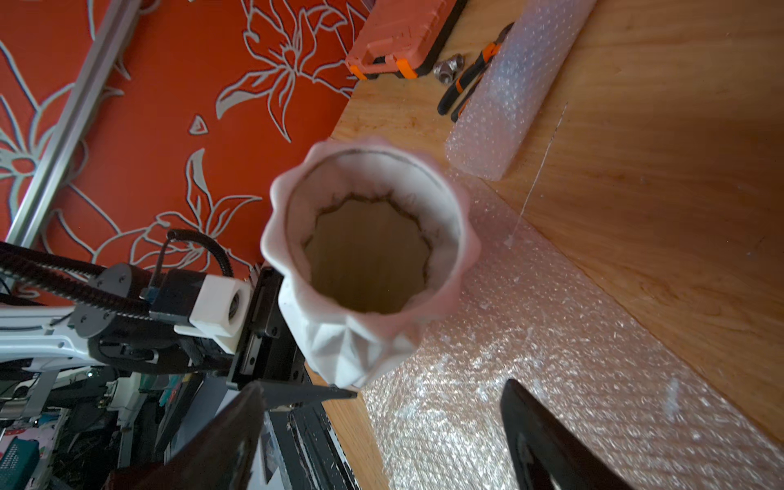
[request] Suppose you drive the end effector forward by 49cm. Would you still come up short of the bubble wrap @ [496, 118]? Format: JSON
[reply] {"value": false}
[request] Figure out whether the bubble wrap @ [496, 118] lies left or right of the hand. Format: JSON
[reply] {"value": "right"}
